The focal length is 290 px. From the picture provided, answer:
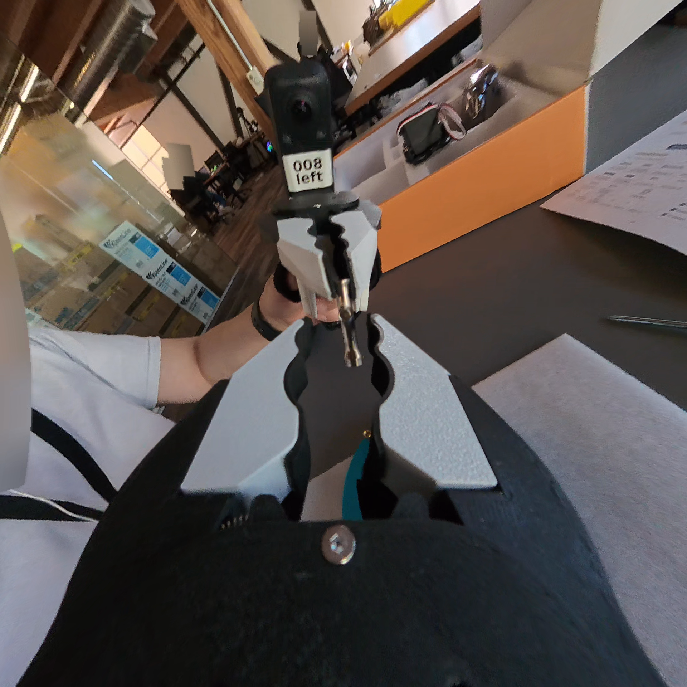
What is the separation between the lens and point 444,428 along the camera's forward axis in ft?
0.250

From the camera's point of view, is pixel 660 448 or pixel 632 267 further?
pixel 632 267

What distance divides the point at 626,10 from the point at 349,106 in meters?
1.201

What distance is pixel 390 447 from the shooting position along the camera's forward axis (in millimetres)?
71

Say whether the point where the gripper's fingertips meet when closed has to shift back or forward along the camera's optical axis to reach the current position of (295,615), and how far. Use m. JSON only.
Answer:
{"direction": "back", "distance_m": 0.111}

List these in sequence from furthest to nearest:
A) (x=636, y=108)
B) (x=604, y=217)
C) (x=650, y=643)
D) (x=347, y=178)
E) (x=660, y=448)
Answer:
(x=347, y=178) > (x=636, y=108) > (x=604, y=217) > (x=660, y=448) > (x=650, y=643)

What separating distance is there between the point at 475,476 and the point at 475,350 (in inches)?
8.00

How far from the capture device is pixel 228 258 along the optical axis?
11.096 feet

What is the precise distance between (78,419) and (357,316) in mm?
321

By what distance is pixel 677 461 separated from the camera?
0.144 meters

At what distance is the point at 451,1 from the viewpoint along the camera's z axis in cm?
132.8

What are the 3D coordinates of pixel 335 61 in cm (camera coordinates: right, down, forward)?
(-14.1, -475.4, 485.0)

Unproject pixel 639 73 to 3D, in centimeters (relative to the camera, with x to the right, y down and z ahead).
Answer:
(36.6, -33.4, 35.7)

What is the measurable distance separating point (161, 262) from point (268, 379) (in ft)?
10.288

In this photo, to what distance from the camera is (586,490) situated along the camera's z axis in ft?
0.509

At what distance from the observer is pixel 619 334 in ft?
0.643

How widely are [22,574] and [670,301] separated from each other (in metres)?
0.495

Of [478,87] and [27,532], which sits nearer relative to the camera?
[27,532]

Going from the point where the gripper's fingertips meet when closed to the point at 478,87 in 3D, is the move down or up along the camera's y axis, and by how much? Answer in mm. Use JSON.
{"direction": "up", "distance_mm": 312}

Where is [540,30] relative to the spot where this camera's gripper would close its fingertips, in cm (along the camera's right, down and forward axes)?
(23.5, -35.7, 18.8)

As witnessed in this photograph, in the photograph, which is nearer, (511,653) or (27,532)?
(511,653)

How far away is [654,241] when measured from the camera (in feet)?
0.724

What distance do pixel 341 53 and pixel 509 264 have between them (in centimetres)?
683.5

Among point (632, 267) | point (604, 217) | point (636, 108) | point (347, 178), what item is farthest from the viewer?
point (347, 178)

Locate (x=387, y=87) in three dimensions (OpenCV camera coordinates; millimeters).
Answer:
(175, -1013, 1139)

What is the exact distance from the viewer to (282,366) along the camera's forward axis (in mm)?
98

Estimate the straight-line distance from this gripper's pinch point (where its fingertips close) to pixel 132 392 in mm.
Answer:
374
